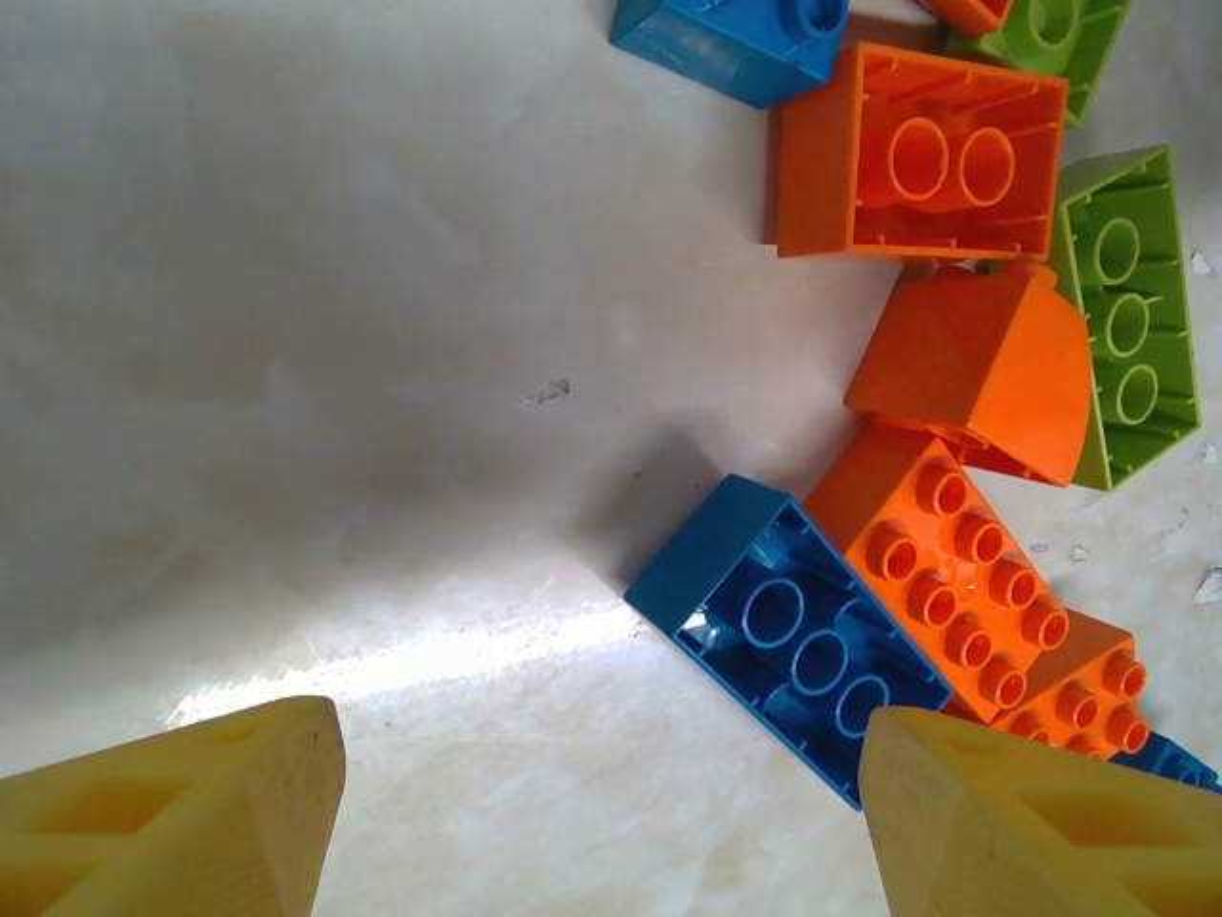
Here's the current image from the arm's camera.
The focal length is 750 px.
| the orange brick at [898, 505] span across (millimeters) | 28 |
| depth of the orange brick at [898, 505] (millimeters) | 144 |
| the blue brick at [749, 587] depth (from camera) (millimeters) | 131 |
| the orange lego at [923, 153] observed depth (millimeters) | 127 |
